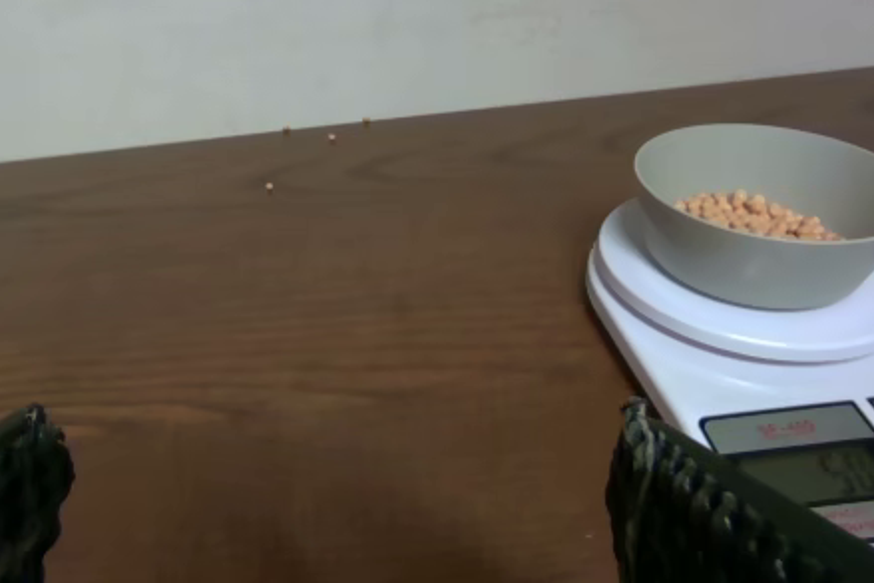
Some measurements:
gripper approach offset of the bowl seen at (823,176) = 23.7 cm.
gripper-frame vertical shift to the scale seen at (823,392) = Down 11.0 cm.
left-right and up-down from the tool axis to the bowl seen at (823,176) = Right 24.7 cm / down 5.0 cm.
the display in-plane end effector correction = Right 18.8 cm / down 12.0 cm.
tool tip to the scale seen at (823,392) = 27.0 cm.
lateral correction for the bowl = Right.
